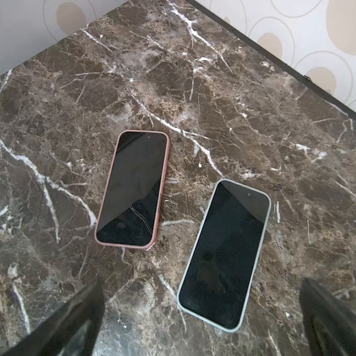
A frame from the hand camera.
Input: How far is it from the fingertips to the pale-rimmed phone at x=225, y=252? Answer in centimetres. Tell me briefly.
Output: Something like 14.6 cm.
